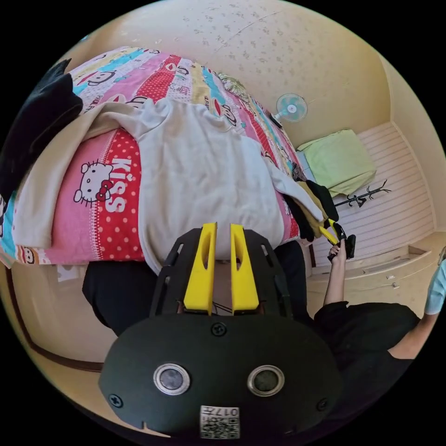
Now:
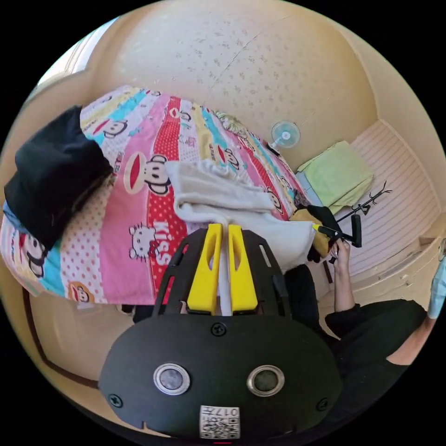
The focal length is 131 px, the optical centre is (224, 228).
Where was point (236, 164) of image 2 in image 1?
[233, 120]
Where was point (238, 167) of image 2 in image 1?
[235, 124]
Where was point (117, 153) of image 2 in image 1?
[96, 96]
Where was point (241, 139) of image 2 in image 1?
[243, 102]
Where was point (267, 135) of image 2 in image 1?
[271, 106]
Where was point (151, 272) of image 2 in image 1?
[99, 224]
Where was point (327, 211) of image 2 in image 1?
[326, 192]
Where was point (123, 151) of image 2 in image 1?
[102, 94]
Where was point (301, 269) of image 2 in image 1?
[293, 246]
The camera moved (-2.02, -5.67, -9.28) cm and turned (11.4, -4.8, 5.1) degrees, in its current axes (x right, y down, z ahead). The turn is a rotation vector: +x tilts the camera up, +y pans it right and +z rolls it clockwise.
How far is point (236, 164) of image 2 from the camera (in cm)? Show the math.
Match in image 1: (233, 120)
Lens distortion: too large to triangulate
Depth ~ 72.4 cm
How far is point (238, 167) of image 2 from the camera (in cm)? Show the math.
Match in image 1: (235, 124)
Lens distortion: too large to triangulate
Depth ~ 71.4 cm
